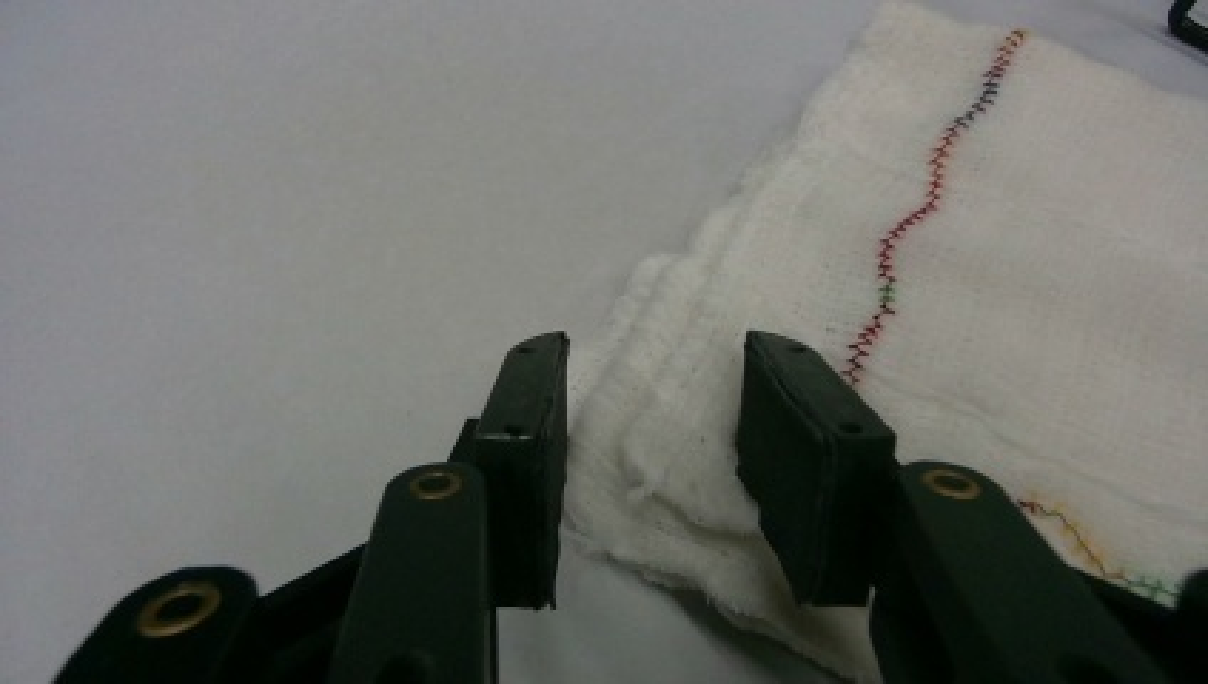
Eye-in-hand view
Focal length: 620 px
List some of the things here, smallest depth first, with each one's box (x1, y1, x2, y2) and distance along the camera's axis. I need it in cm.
1. black plastic object: [872, 462, 1165, 684], 5.7 cm
2. black plastic object: [328, 462, 496, 684], 5.8 cm
3. black plastic object: [57, 567, 256, 684], 6.0 cm
4. black plastic object: [256, 547, 365, 684], 7.0 cm
5. black plastic object: [735, 331, 897, 607], 7.8 cm
6. black plastic object: [456, 333, 570, 610], 7.9 cm
7. white cloth: [567, 3, 1208, 678], 12.4 cm

